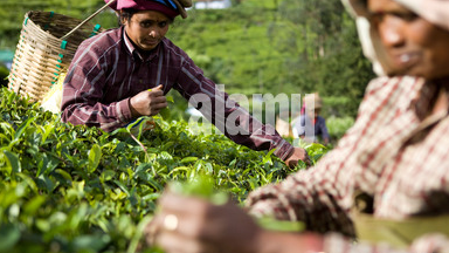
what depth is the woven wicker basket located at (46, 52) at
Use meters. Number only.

3.357

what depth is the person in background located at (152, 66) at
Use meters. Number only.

3.113

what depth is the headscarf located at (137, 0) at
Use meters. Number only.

2.991

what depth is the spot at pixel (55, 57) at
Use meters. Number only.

3.364

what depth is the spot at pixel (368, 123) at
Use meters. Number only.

1.971

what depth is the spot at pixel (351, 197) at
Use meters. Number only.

1.942

